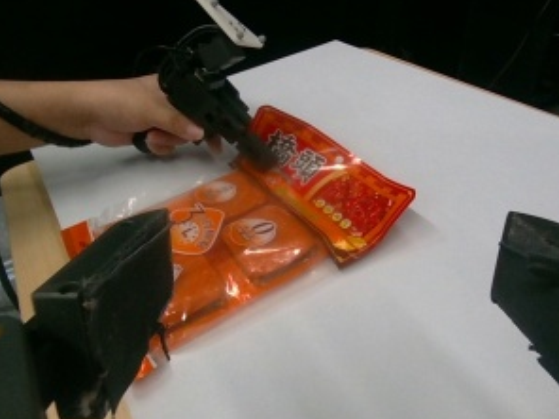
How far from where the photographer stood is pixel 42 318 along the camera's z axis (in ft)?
0.210

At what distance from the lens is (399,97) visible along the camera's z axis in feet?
1.707

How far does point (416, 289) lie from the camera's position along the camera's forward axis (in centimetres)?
29.1

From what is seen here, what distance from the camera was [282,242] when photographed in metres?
0.319

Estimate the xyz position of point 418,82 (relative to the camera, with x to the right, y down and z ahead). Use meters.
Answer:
(0.188, -0.172, 0.549)

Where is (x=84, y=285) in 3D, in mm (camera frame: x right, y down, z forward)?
(-30, 12, 65)

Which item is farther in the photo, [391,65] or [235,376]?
[391,65]

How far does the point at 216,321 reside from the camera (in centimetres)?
28.7

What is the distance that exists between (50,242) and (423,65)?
152.9cm

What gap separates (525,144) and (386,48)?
1291 millimetres

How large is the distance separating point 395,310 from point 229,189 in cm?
18.7

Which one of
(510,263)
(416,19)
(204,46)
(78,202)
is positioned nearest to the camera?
(510,263)

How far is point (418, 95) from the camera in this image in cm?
51.8

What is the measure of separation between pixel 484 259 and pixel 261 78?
424 millimetres

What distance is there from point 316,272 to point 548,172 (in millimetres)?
246

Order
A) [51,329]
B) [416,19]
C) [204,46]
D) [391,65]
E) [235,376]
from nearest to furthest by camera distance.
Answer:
1. [51,329]
2. [235,376]
3. [204,46]
4. [391,65]
5. [416,19]

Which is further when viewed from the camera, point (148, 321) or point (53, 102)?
point (53, 102)

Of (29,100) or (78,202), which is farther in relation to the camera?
(78,202)

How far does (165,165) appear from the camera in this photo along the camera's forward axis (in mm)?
455

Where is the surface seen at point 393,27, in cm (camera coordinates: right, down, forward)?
(42.1, -67.1, 150.0)

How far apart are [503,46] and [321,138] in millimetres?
1319

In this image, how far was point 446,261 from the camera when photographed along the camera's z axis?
308mm

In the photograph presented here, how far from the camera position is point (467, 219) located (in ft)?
1.110
